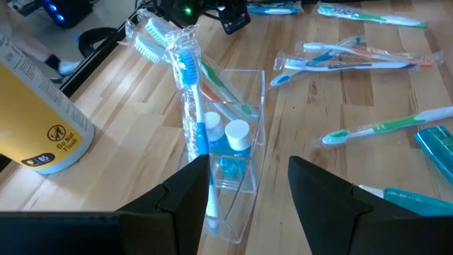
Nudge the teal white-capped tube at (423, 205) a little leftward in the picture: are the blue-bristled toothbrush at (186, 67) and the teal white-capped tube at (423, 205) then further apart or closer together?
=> closer together
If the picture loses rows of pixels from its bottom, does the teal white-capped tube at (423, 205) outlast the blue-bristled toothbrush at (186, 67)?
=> no
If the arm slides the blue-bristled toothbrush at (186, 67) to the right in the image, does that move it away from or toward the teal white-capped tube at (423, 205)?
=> toward
